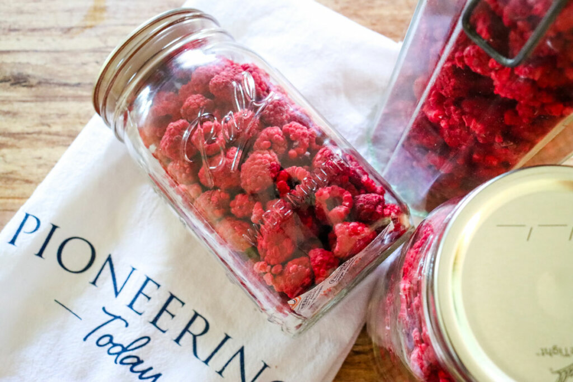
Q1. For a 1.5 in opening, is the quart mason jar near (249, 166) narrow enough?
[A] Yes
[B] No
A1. B

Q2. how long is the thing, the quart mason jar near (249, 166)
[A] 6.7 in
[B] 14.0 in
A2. A

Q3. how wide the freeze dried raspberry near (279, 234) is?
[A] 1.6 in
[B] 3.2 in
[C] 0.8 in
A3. C

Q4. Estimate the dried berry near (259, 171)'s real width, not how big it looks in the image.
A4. 0.7 in.

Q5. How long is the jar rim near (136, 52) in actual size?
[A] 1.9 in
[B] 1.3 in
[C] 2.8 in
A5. C

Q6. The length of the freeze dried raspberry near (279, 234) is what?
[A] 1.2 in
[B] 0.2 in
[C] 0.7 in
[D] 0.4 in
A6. A

